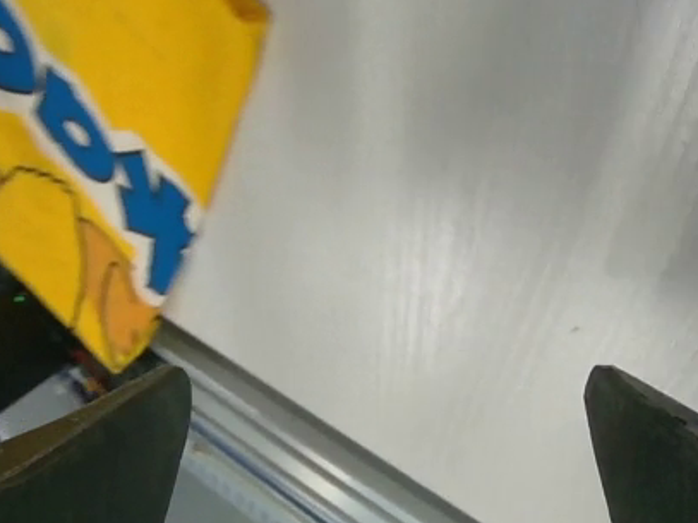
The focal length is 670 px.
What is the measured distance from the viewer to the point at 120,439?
0.374 ft

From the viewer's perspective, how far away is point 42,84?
282 millimetres

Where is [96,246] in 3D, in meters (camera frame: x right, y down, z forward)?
(-0.118, -0.007, 0.325)

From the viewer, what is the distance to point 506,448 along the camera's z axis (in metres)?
0.224

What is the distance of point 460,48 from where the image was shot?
14.8 cm

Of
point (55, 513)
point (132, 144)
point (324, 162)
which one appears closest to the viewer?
point (55, 513)

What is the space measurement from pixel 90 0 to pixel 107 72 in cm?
2.6

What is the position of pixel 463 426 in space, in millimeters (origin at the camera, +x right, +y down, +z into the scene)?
(41, 58, 233)

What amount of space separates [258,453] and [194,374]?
56 millimetres

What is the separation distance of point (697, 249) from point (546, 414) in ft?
0.268

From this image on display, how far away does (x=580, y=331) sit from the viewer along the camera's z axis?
0.169m

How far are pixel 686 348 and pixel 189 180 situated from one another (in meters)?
0.178

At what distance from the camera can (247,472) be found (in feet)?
1.276

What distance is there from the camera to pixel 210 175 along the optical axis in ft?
0.793

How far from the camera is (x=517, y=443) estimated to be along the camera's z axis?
218 millimetres

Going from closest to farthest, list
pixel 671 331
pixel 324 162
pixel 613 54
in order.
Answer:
pixel 613 54, pixel 671 331, pixel 324 162

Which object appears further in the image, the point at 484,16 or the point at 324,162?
the point at 324,162

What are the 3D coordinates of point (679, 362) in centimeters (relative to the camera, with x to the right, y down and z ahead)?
(8.0, 2.4, 15.5)

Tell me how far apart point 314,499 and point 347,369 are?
0.133 m

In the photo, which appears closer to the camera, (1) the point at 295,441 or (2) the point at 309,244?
(2) the point at 309,244

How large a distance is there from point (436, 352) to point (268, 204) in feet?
0.246

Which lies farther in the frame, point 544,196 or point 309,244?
point 309,244

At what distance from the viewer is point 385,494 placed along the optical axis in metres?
0.307
